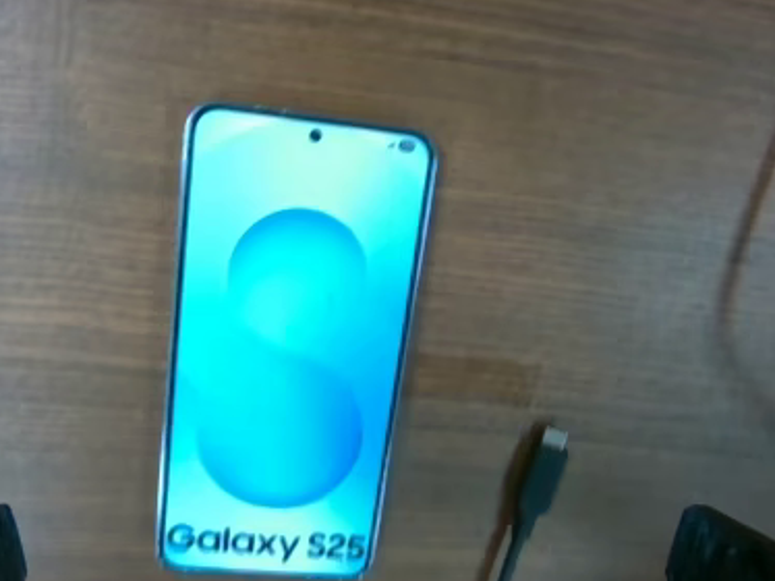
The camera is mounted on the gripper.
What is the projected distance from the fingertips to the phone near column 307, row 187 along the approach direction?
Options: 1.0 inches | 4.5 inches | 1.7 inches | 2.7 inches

4.5 inches

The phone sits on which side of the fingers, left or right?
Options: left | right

left

